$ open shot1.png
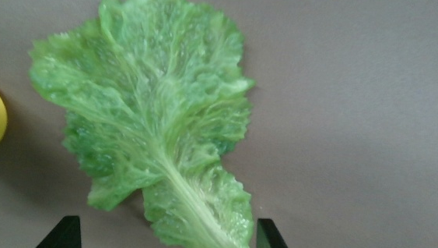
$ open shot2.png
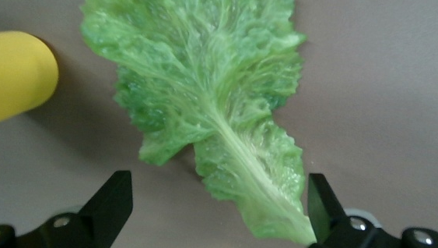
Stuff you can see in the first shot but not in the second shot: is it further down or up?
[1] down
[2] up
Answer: 2
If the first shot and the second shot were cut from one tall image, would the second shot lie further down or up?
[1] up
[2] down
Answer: 2
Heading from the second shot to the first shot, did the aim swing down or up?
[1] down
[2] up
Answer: 2
